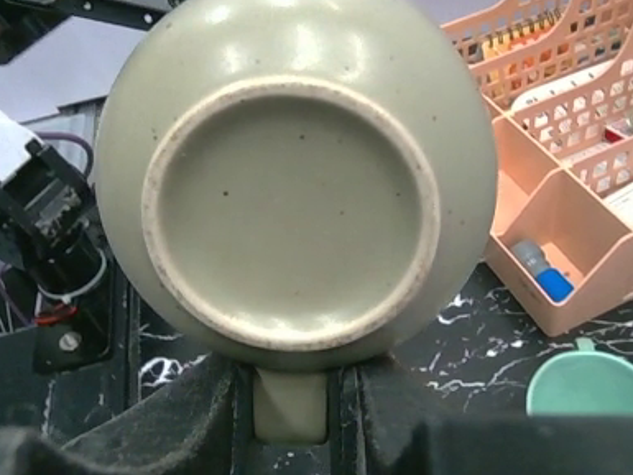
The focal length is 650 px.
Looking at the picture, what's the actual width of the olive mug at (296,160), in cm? Close to 5.9cm.
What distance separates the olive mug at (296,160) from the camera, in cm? 8.5cm from the camera.
